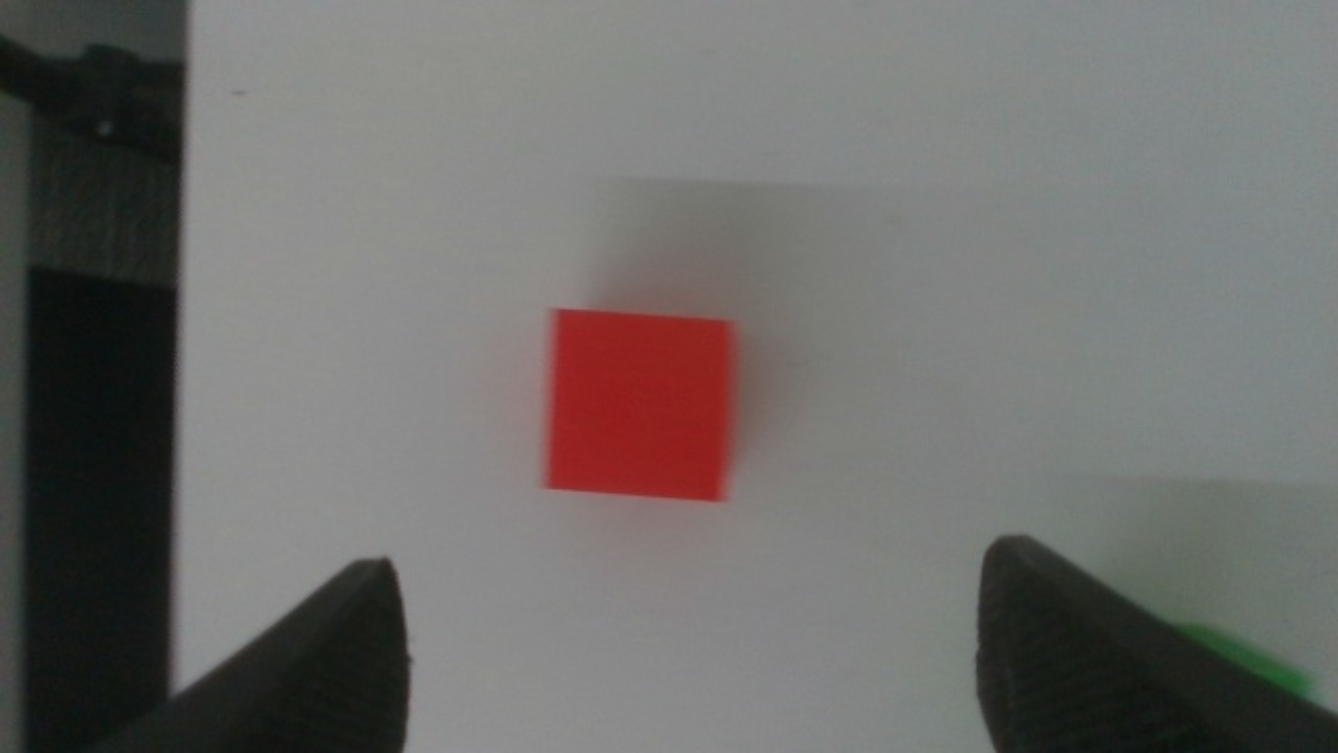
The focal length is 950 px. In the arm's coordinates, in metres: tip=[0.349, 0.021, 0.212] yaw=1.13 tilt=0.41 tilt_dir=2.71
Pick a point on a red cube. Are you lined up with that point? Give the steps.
Red cube: at (640, 404)
Going straight down, the gripper lands at: (689, 498)
Gap right in the picture ~ -0.012 m
Gap up in the picture ~ 0.030 m
Picture right, in the arm's axes = (cos(yaw), sin(yaw)) = (cos(1.13), sin(1.13)) = (0.427, 0.904)
Picture up, in the arm's axes = (-sin(yaw), cos(yaw)) = (-0.904, 0.427)
Move = gap right * picture right + gap up * picture up = -0.012 * (0.427, 0.904) + 0.030 * (-0.904, 0.427) = (-0.032, 0.002) m
Goal = tip + move = (0.349, 0.021) + (-0.032, 0.002) = (0.317, 0.023) m
Length of the move = sqrt((-0.032)**2 + 0.002**2) = 0.032 m
Lined up (within 0.02 m)? 0.032 >= 0.02, so no
